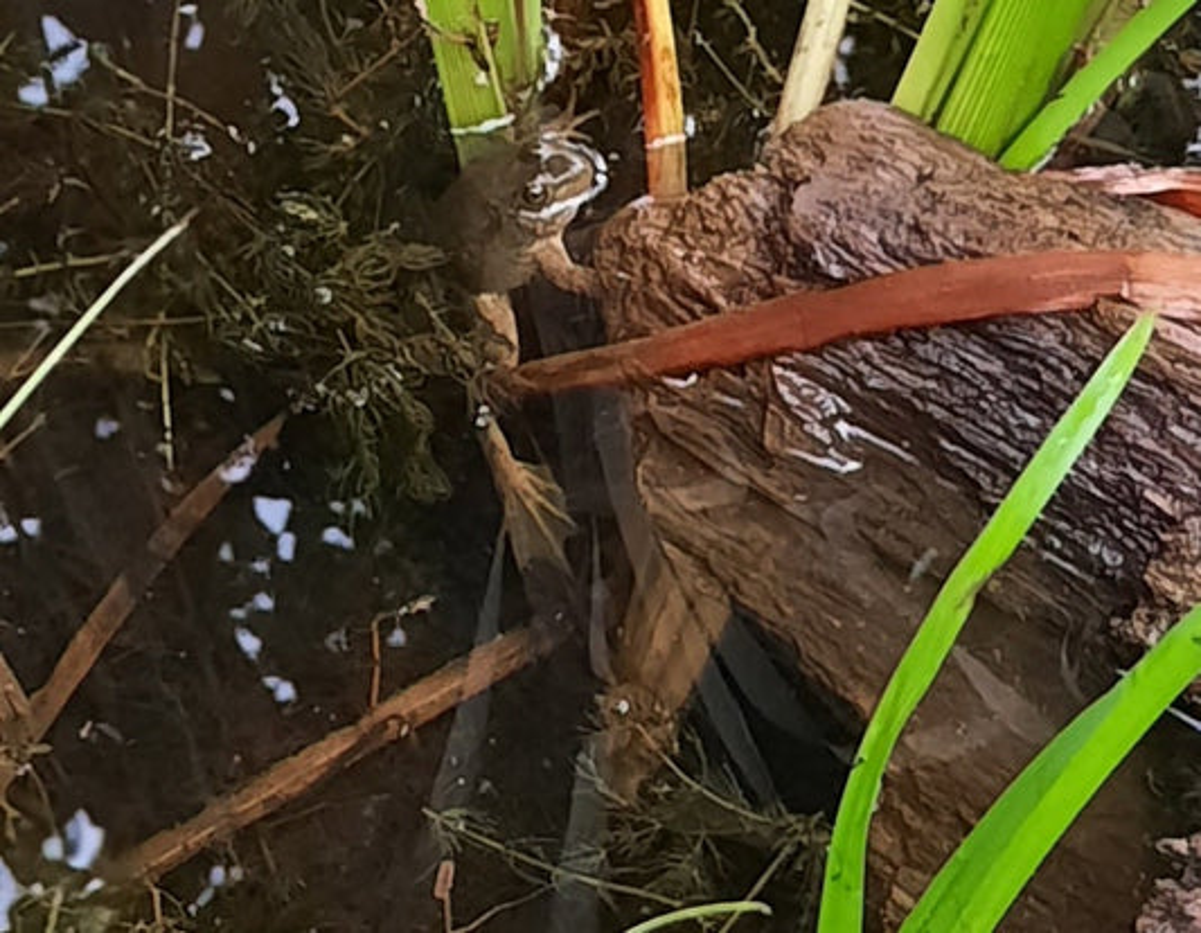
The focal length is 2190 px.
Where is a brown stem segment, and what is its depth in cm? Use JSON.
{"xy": [339, 751], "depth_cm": 65.8}
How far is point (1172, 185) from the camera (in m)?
0.593
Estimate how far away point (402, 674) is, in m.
0.667
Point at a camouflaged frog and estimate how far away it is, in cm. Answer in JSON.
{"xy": [521, 212], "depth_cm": 69.2}
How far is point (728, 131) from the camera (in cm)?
70.2
